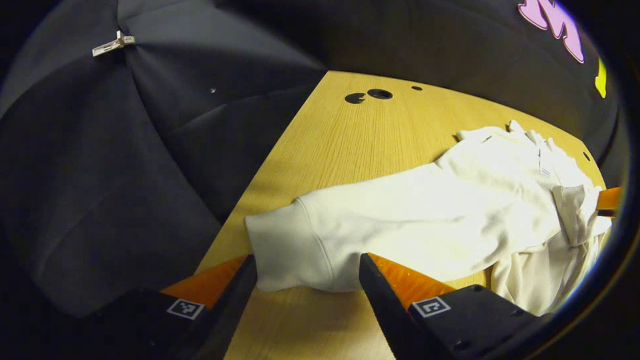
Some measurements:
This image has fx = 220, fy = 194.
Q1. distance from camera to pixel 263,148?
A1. 52.2 centimeters

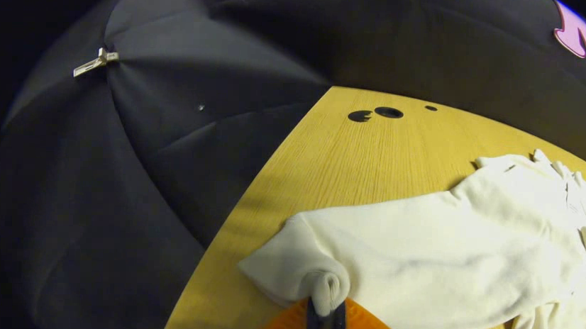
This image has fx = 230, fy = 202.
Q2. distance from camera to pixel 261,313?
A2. 12.6 centimeters

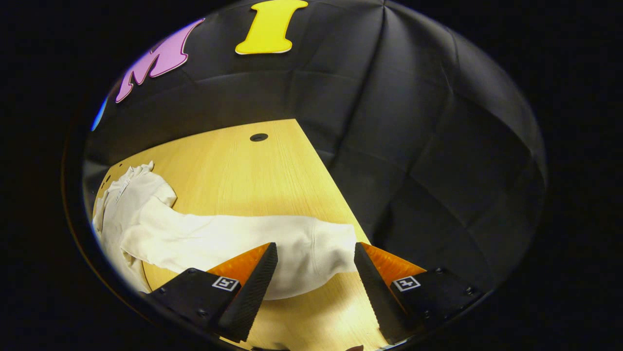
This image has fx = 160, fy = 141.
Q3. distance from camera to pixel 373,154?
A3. 53.0 centimeters

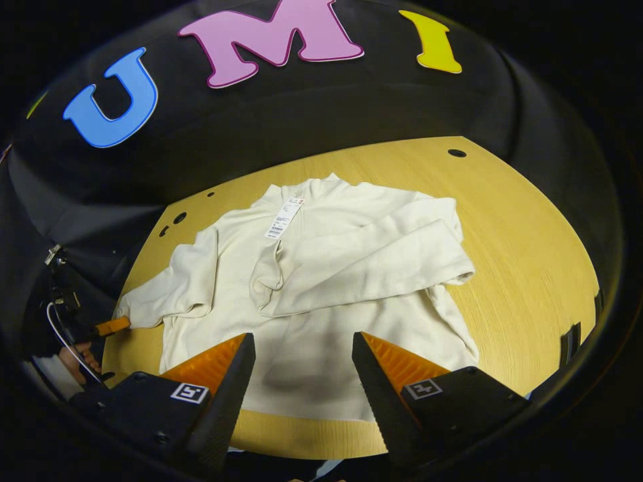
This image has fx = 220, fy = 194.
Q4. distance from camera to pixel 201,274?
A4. 33.4 centimeters

